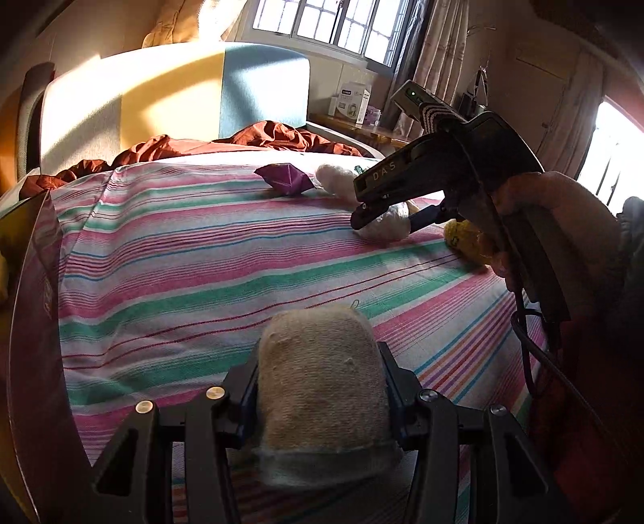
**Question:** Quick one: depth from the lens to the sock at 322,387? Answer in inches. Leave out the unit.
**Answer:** 3.2

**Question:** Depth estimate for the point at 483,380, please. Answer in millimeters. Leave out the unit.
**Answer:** 134

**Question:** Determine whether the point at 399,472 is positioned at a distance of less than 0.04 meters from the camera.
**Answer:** no

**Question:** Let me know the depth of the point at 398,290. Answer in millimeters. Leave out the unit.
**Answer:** 189

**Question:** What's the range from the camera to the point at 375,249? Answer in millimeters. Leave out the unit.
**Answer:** 230

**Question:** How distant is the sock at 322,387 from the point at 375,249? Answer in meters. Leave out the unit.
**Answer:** 0.172

